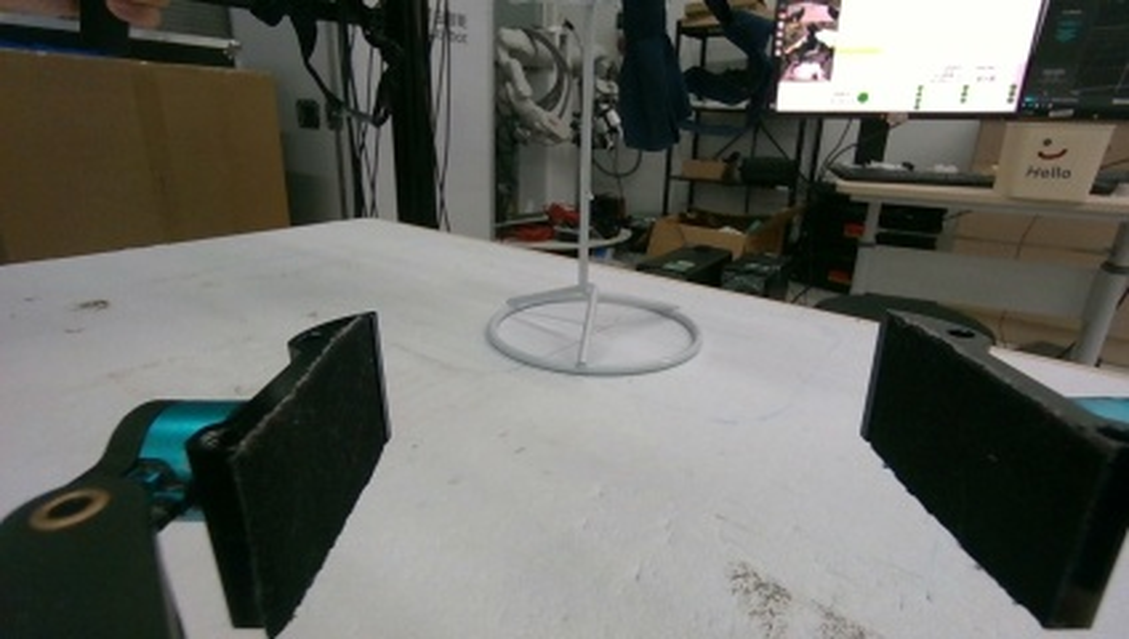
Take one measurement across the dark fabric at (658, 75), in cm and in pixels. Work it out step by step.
Physical size ~ 2.7 cm
Endpoints: (621, 75), (680, 75)
Size in the image = 680 - 621 = 59 px
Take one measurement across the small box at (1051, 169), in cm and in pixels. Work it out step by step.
Physical size ~ 14.1 cm
Endpoints: (1050, 197), (1055, 123)
Size in the image = sqrt((1055 - 1050)**2 + (197 - 123)**2) = 74 px
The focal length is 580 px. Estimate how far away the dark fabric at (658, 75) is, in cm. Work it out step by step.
Depth = focal length * physical size / size in the image = 580 * 2.7 / 59 = 26.5 cm
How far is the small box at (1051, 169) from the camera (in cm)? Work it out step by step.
Depth = focal length * physical size / size in the image = 580 * 14.1 / 74 = 110.5 cm
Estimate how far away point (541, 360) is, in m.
0.329
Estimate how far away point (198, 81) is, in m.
1.768
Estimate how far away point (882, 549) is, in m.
0.192
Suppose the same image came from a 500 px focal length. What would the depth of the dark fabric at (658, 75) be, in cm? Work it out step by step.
Depth = focal length * physical size / size in the image = 500 * 2.7 / 59 = 22.9 cm
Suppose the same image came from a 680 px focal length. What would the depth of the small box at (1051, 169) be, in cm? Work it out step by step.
Depth = focal length * physical size / size in the image = 680 * 14.1 / 74 = 129.6 cm
